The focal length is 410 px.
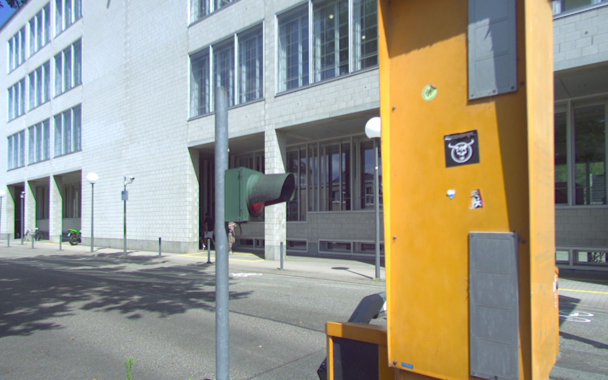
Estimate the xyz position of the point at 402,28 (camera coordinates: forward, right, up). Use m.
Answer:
(1.34, 0.31, 0.49)

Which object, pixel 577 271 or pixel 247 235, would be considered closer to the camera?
pixel 577 271

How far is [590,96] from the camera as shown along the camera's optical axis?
39.4ft

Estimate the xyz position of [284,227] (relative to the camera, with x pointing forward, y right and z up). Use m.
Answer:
(15.37, -0.73, -1.36)

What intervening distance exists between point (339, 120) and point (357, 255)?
495 cm

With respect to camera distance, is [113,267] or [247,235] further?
[247,235]

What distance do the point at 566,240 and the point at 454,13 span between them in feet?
41.8

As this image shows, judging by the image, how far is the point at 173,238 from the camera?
18.9 meters

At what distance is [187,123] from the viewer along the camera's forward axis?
1858 centimetres

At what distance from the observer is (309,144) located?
58.5ft

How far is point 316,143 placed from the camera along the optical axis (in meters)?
17.9

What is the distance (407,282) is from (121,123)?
61.6 feet

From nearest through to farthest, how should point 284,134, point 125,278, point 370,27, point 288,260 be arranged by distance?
1. point 370,27
2. point 125,278
3. point 288,260
4. point 284,134

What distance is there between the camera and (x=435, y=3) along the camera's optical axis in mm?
1109

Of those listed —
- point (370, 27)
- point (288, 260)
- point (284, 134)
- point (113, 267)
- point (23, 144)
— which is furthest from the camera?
point (23, 144)

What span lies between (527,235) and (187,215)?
519 inches

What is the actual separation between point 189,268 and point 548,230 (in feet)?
34.8

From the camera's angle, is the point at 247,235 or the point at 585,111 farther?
the point at 247,235

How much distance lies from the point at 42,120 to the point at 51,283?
86.2 ft

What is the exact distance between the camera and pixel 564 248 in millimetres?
12106

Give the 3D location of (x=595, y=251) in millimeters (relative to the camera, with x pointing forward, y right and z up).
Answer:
(11642, 7927, -1647)

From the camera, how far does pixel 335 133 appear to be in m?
16.4

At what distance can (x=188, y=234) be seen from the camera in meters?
18.3
